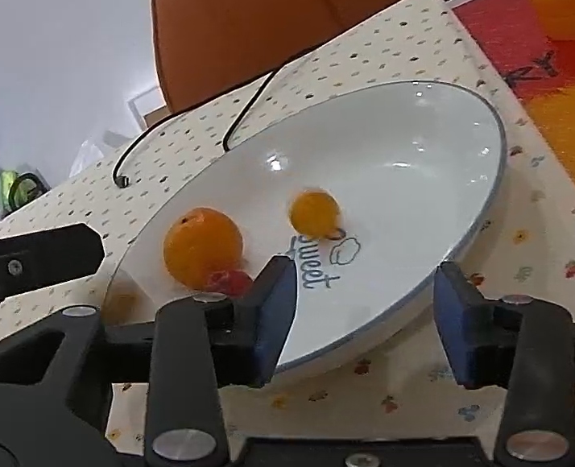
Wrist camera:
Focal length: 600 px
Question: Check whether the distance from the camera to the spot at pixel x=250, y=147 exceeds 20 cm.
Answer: Yes

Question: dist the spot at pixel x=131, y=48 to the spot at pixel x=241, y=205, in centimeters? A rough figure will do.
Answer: 159

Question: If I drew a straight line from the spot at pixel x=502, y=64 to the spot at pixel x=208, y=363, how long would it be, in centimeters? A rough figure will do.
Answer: 35

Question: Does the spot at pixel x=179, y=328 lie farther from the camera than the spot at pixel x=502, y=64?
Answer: No

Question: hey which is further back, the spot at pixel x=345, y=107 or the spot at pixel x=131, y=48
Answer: spot at pixel x=131, y=48

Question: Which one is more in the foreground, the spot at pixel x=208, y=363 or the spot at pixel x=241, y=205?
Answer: spot at pixel x=208, y=363

